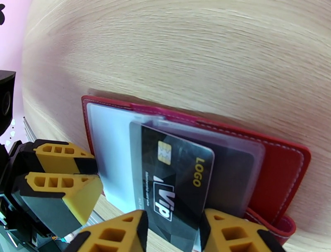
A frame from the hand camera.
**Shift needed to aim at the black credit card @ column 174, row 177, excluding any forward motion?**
Go 0.1 centimeters left and 2.2 centimeters up.

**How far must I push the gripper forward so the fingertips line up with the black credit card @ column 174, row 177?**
About 1.0 centimeters, forward only.

